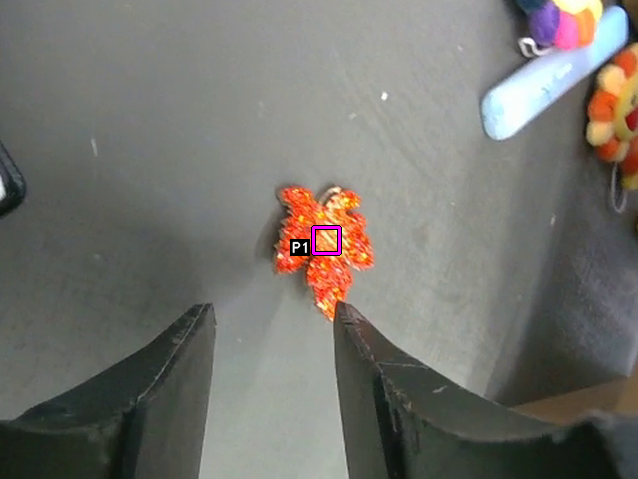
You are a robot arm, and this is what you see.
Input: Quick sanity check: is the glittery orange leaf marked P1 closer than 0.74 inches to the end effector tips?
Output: no
